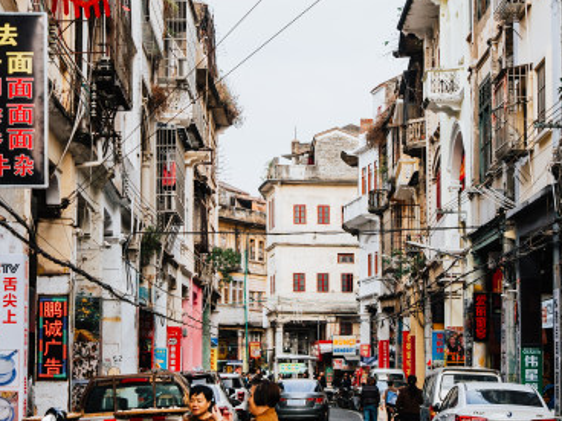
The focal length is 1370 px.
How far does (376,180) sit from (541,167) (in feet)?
143

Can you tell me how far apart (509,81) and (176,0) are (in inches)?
789

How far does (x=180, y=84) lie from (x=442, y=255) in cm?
1053

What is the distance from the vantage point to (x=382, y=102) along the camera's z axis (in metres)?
75.2

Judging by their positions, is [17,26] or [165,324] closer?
[17,26]

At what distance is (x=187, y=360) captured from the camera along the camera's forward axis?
5846cm

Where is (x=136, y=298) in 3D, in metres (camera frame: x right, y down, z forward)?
(-3.93, 2.39, 37.48)

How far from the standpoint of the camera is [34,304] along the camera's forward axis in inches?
1005

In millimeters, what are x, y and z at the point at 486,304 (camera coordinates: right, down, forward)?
(5701, 2605, 37934)

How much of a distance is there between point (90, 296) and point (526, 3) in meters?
12.2

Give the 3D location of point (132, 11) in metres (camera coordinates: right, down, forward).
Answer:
(-3.97, -5.32, 36.50)

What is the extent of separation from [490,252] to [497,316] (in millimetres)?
1820

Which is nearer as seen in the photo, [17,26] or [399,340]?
[17,26]

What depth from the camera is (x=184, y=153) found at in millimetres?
50250

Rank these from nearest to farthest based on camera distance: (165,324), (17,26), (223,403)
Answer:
(17,26) < (223,403) < (165,324)

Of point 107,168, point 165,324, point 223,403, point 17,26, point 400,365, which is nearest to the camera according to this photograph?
point 17,26

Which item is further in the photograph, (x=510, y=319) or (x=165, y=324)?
(x=165, y=324)

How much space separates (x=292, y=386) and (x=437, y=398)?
1286 centimetres

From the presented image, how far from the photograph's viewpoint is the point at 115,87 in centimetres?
2698

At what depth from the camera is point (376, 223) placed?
73.6 m

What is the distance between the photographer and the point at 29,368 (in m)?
25.1

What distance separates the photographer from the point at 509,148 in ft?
106

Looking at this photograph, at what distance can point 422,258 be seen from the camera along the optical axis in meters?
51.5
